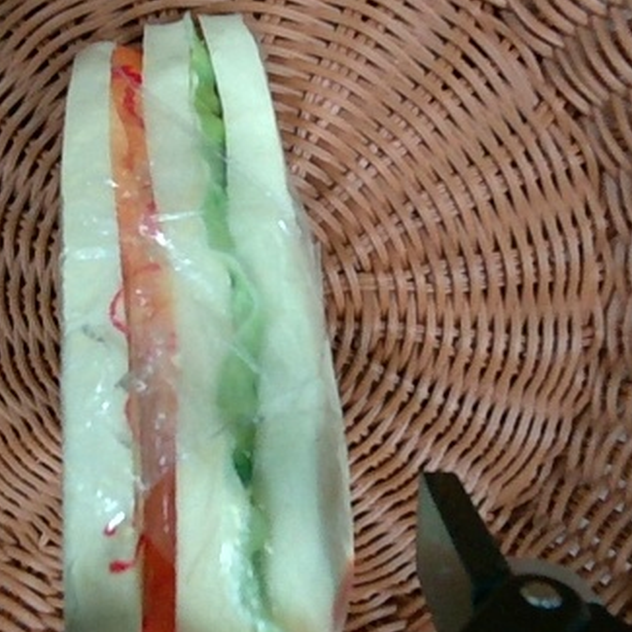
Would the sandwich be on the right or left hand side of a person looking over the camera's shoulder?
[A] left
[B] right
A
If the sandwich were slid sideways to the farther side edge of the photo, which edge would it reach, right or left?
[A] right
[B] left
A
